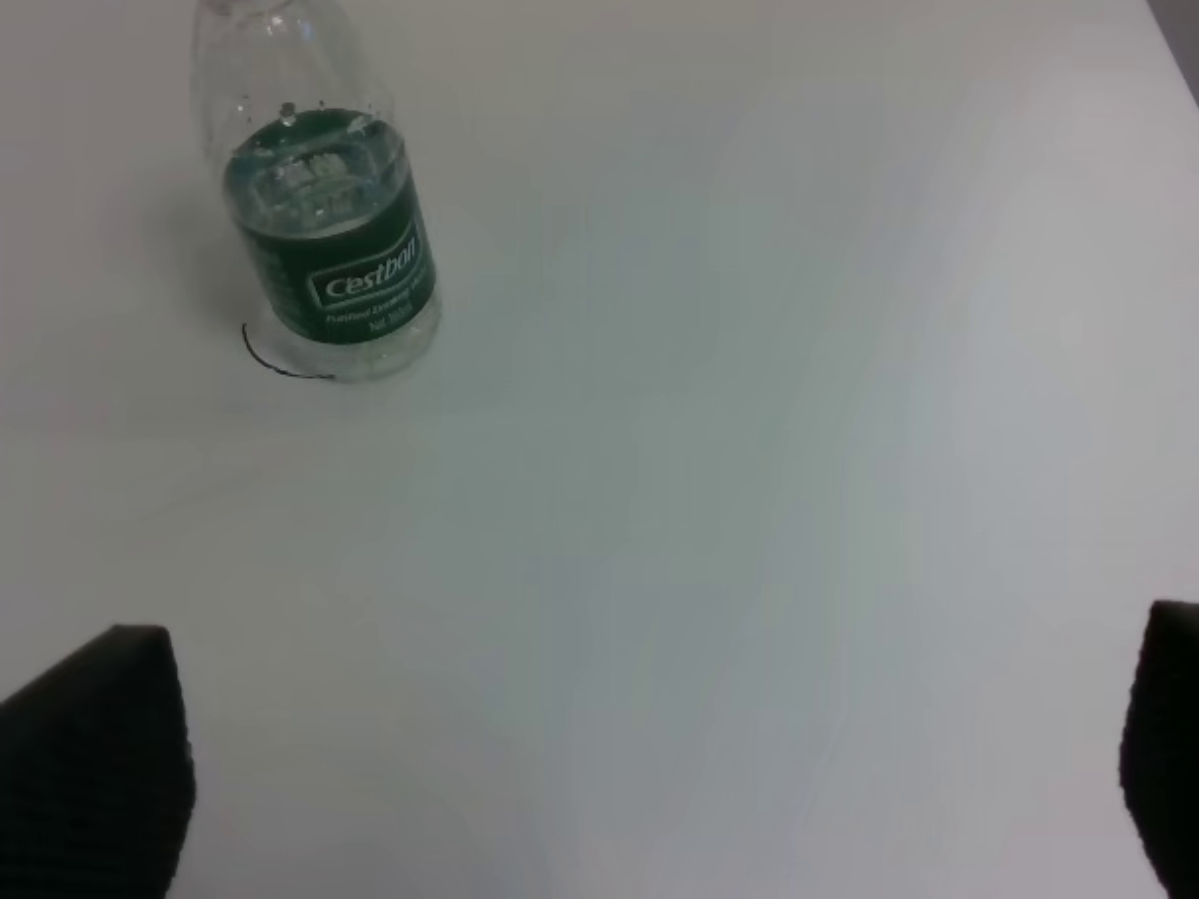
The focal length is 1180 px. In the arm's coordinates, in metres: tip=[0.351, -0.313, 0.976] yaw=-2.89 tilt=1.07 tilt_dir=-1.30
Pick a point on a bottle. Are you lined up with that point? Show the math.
Bottle: at (326, 229)
Where the gripper would land if it went straight down: below the picture
Offset right in the picture ≈ -0.102 m
Offset up in the picture ≈ 0.235 m
Picture right, in the arm's axes = (cos(yaw), sin(yaw)) = (cos(-2.89), sin(-2.89)) = (-0.969, -0.249)
Picture up, in the arm's axes = (-sin(yaw), cos(yaw)) = (0.249, -0.969)
Move = offset right · picture right + offset up · picture up = -0.102 · (-0.969, -0.249) + 0.235 · (0.249, -0.969) = (0.157, -0.202) m
Target = tip + move = (0.351, -0.313) + (0.157, -0.202) = (0.508, -0.515) m
Length of the move = √(0.157² + (-0.202)²) = 0.256 m
Lined up (within 0.02 m)? 0.256 ≥ 0.02, so no
